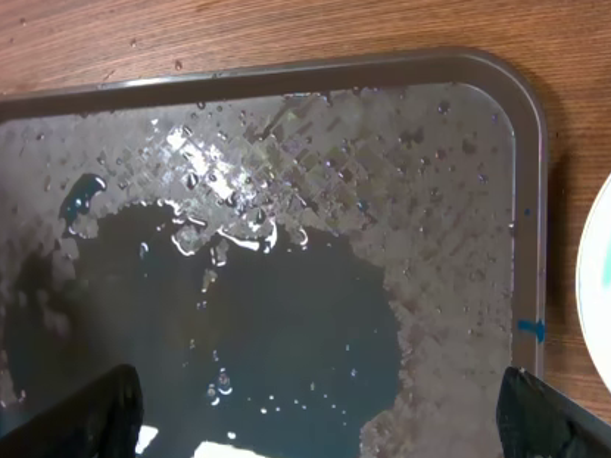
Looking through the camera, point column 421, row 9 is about 24.9 centimetres away.
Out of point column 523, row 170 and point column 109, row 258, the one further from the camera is point column 109, row 258.
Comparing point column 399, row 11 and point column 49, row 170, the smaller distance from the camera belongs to point column 399, row 11.
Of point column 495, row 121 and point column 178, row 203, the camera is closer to point column 495, row 121.
